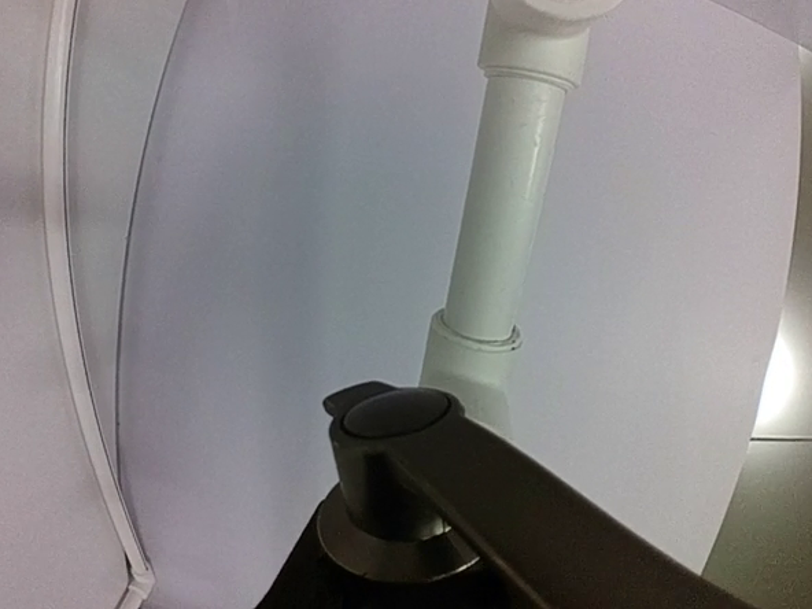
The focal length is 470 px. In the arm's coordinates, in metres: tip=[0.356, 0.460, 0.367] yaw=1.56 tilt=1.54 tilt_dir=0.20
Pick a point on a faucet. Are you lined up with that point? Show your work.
Faucet: pixel (406, 430)
Where the gripper would land if it went straight down: left of the image
Offset right in the image: about 0.036 m
Offset up in the image: about 0.019 m
Image right, in the arm's axes = (cos(yaw), sin(yaw)) = (cos(1.56), sin(1.56)) = (0.011, 1.000)
Image up, in the arm's axes = (-sin(yaw), cos(yaw)) = (-1.000, 0.011)
Move = offset right * image right + offset up * image up = 0.036 * (0.011, 1.000) + 0.019 * (-1.000, 0.011) = (-0.019, 0.036) m
Goal = tip + move = (0.356, 0.460) + (-0.019, 0.036) = (0.337, 0.496) m
Distance to move = sqrt((-0.019)^2 + 0.036^2) = 0.041 m
Lined up (within 0.02 m)? 0.041 >= 0.02, so no
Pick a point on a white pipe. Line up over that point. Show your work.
White pipe: pixel (510, 198)
Where the gripper would land if it went straight down: left of the image
Offset right in the image: about 0.066 m
Offset up in the image: about -0.066 m
Image right, in the arm's axes = (cos(yaw), sin(yaw)) = (cos(1.56), sin(1.56)) = (0.011, 1.000)
Image up, in the arm's axes = (-sin(yaw), cos(yaw)) = (-1.000, 0.011)
Move = offset right * image right + offset up * image up = 0.066 * (0.011, 1.000) + (-0.066) * (-1.000, 0.011) = (0.067, 0.065) m
Goal = tip + move = (0.356, 0.460) + (0.067, 0.065) = (0.423, 0.525) m
Distance to move = sqrt(0.067^2 + 0.065^2) = 0.093 m
Lined up to begin with (within 0.02 m)? 0.093 >= 0.02, so no
